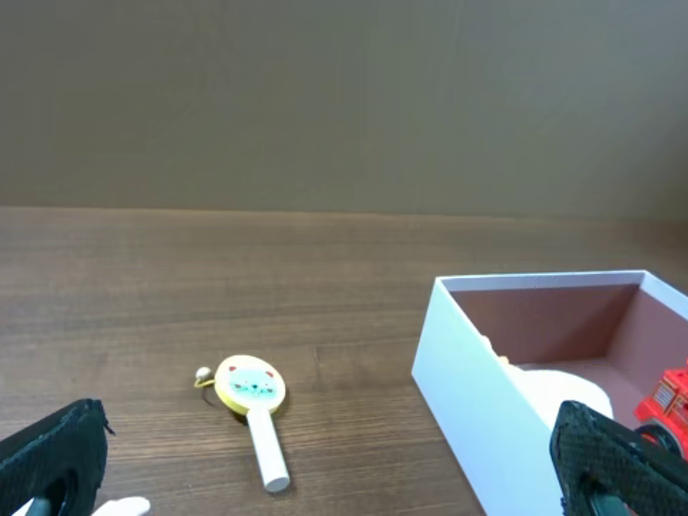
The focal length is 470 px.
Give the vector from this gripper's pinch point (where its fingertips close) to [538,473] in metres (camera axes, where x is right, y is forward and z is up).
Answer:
(0.102, 0.141, -0.075)

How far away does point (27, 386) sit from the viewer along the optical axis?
31.4 cm

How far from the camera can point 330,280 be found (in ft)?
1.600

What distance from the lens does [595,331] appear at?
403 mm

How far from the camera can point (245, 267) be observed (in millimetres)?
490

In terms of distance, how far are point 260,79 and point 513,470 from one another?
18.56 inches

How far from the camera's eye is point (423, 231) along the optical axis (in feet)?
2.051

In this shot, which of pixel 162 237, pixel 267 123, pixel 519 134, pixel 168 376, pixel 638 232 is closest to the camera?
pixel 168 376

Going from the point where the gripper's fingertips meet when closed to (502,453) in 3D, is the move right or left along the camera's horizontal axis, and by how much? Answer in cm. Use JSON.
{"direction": "right", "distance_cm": 9.3}

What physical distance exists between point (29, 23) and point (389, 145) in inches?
16.52

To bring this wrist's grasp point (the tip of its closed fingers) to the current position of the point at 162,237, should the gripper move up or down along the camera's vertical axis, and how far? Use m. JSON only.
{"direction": "up", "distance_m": 0.058}

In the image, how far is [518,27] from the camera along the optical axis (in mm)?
570

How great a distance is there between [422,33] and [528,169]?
25.5 centimetres

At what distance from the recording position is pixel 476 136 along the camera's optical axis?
634 millimetres

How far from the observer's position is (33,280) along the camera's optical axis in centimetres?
42.3

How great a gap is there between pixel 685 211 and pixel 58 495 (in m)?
0.944

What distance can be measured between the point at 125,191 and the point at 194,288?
8.41 inches

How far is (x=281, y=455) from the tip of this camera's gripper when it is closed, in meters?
0.221

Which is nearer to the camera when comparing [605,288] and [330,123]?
[605,288]

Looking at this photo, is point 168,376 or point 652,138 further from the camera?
point 652,138

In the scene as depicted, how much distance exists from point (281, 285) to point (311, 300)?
3.7cm

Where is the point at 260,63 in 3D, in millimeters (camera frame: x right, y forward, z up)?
(-96, 530, 222)

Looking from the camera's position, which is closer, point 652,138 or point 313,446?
point 313,446

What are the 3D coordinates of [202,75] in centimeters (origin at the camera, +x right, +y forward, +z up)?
(-16.1, 52.3, 20.8)

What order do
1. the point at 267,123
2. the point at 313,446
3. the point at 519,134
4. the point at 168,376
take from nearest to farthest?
the point at 313,446 < the point at 168,376 < the point at 267,123 < the point at 519,134

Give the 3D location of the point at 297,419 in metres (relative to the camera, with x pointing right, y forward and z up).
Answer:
(-0.032, 0.320, -0.111)

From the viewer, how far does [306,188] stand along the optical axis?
62.0 cm
